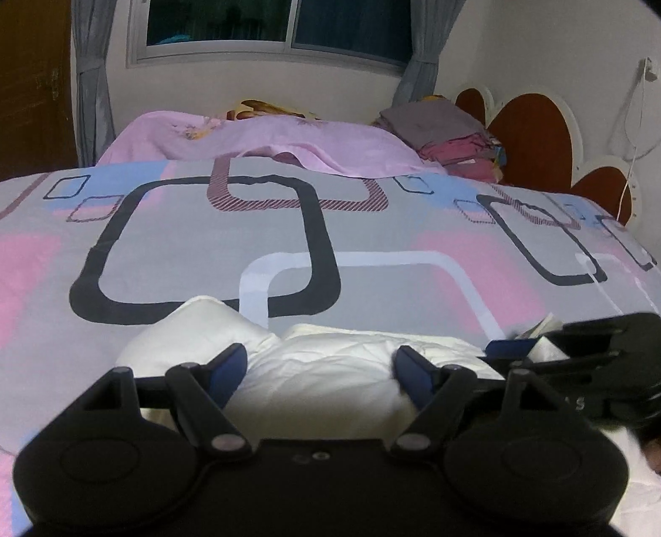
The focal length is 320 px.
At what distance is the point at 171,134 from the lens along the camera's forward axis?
30.57 inches

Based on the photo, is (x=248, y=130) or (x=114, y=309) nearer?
(x=114, y=309)

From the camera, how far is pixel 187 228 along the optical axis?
0.280 meters

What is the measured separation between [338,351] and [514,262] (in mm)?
291

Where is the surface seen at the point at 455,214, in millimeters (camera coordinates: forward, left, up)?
(400, -169, 74)

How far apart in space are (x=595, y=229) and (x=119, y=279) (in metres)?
0.948

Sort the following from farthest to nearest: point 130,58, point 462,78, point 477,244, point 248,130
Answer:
point 462,78
point 130,58
point 248,130
point 477,244

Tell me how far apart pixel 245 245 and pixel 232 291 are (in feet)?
0.194

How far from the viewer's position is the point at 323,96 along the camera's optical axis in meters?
1.675

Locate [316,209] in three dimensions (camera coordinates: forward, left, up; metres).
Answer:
(0.335, 0.015, 0.063)

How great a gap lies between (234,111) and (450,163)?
40.74 inches

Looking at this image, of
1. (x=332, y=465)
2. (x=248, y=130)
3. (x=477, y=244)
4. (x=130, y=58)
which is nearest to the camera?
(x=332, y=465)

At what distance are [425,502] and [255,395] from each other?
0.100 metres

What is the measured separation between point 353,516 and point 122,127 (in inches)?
78.84

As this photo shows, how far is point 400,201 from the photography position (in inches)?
15.37

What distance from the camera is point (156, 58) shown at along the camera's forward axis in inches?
49.48

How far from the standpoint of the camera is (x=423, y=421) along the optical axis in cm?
6.9

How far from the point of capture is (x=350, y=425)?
120mm

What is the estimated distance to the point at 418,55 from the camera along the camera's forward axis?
1555 millimetres

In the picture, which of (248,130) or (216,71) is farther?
(216,71)

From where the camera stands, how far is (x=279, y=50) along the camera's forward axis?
1.467m

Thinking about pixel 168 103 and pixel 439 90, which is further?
pixel 439 90

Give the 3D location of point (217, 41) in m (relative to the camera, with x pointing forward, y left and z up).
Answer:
(1.334, 0.615, 1.264)
